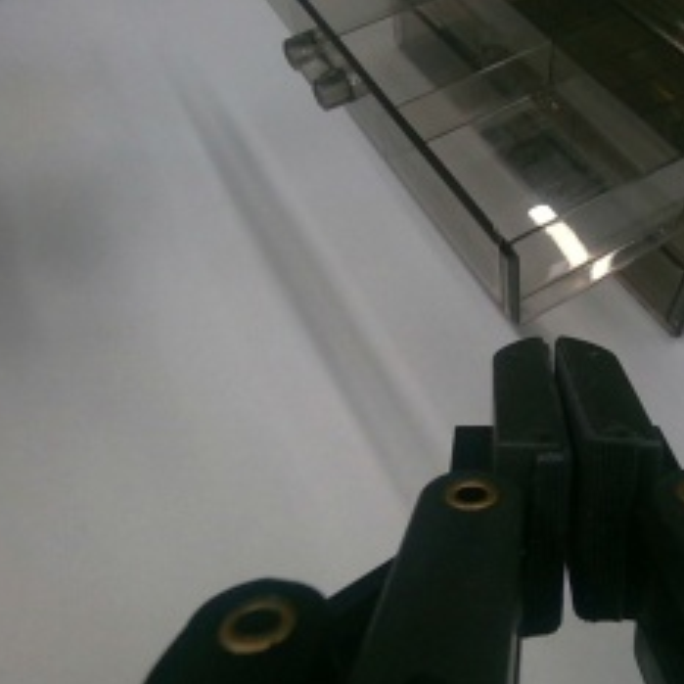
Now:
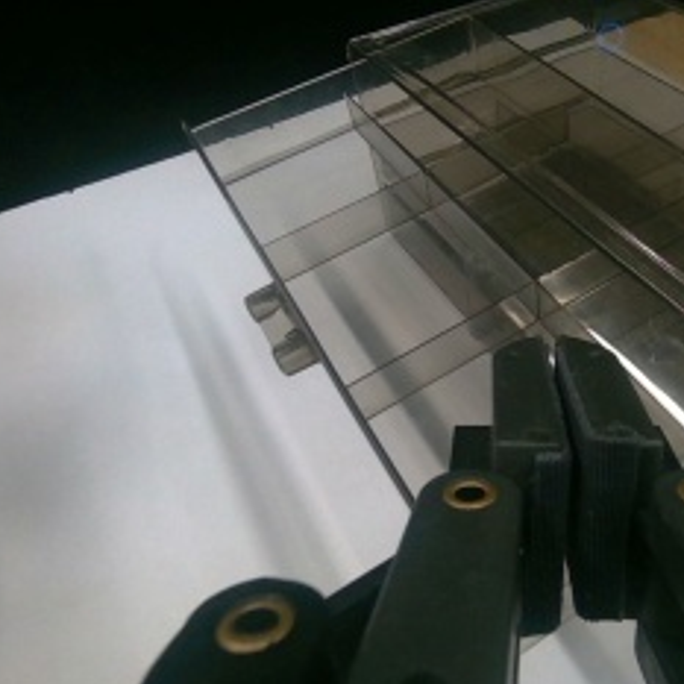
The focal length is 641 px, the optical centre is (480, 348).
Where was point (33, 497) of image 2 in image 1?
[63, 251]
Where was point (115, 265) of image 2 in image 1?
[120, 56]
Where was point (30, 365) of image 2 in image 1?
[44, 141]
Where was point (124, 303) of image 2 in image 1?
[133, 91]
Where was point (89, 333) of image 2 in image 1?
[100, 115]
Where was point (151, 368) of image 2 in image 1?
[165, 149]
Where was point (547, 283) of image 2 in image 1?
[561, 46]
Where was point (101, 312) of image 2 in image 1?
[110, 98]
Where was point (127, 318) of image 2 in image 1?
[138, 105]
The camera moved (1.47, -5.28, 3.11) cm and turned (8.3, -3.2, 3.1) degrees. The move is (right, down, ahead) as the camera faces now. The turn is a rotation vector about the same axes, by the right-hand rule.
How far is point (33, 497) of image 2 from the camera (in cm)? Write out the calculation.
In image 1: (63, 251)
Lens distortion: small
Corrected for the turn = (63, 251) rotated by (-8.3, 3.2, -3.1) degrees = (114, 367)
Parallax in y = 367 - 497 = -130 px
Pixels from centre = 367 - 348 = 19 px
Depth = (focal length · move down - pixels from centre · move ahead) / parallax = (641 · (-5.28) - 19 · 3.11) / (-130) = (-3384.48 - 59.09) / (-130) = -3443.57 / (-130) = 26.5 cm
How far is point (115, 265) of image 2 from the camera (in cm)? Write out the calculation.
In image 1: (120, 56)
Lens distortion: small
Corrected for the turn = (120, 56) rotated by (-8.3, 3.2, -3.1) degrees = (170, 185)
Parallax in y = 185 - 265 = -80 px
Pixels from centre = 185 - 348 = -163 px
Depth = (focal length · move down - pixels from centre · move ahead) / parallax = (641 · (-5.28) - (-163) · 3.11) / (-80) = (-3384.48 - (-506.93)) / (-80) = -2877.55 / (-80) = 36.0 cm
